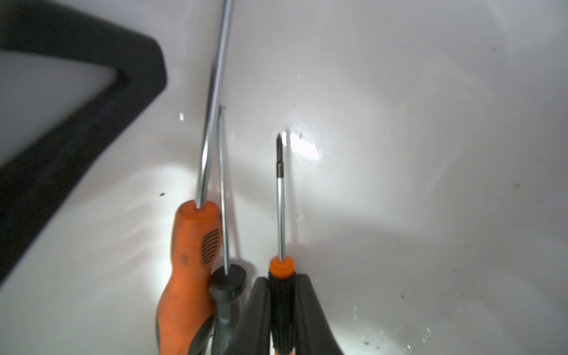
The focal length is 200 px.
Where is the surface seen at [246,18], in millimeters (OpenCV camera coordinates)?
(-12, -49, 68)

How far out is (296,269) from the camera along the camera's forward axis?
0.106 m

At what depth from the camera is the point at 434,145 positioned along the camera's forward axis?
0.073m

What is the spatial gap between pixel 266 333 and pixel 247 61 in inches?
3.41

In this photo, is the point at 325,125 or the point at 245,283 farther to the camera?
the point at 245,283

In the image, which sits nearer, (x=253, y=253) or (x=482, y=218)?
(x=482, y=218)

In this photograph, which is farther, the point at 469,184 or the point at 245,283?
the point at 245,283

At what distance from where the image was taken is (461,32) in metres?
0.062

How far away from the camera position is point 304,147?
81 mm

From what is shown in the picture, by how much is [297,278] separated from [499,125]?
0.292 feet

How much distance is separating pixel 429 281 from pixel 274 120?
0.098 m

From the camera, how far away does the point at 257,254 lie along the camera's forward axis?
10.8 cm

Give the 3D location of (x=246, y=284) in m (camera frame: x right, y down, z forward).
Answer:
(-0.019, 0.059, 0.114)

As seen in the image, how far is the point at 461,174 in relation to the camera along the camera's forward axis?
7.4cm

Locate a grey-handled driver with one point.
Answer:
(227, 283)

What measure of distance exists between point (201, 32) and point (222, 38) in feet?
0.034

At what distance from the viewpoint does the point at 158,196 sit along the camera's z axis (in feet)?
0.295

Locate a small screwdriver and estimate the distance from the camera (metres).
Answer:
(280,214), 0.091 metres

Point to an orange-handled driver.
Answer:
[191,261]

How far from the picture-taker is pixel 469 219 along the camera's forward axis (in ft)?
0.256
